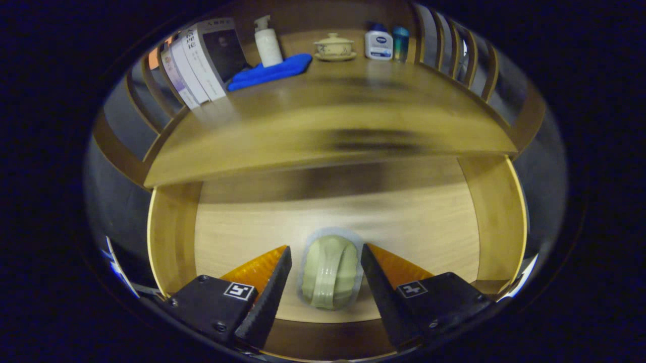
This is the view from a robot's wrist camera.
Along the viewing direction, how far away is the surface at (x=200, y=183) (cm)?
24.2 cm.
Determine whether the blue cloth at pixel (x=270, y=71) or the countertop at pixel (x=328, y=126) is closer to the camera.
The countertop.
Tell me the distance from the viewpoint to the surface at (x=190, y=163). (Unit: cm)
11.9 cm.
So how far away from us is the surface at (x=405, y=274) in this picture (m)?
0.082 m.
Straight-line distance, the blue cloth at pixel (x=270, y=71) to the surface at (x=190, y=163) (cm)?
21.0 cm.
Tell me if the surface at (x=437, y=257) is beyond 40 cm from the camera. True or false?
False.
